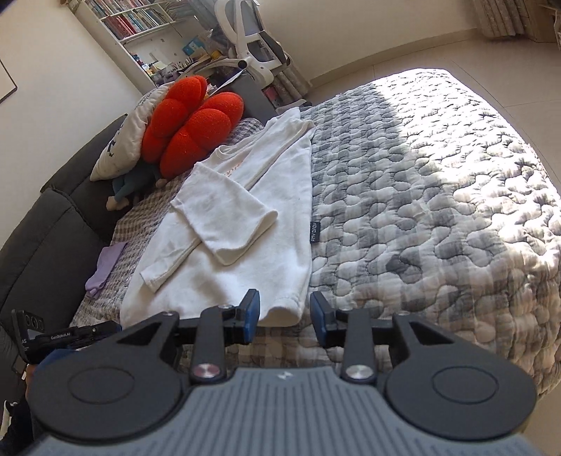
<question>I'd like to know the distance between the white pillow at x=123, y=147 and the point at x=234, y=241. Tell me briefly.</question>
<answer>Somewhere around 716 mm.</answer>
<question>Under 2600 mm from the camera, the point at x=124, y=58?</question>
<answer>yes</answer>
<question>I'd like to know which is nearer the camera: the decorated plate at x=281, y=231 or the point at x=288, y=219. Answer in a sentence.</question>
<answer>This image doesn't seem to have a decorated plate in it.</answer>
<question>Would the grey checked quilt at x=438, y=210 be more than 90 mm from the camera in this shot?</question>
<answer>yes</answer>
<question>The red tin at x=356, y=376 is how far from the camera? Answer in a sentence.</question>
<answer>I don't see the red tin anywhere in the frame.</answer>
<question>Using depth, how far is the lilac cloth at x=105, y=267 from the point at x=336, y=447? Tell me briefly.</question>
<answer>Approximately 842 mm.</answer>
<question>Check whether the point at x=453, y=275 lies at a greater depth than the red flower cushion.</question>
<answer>no</answer>
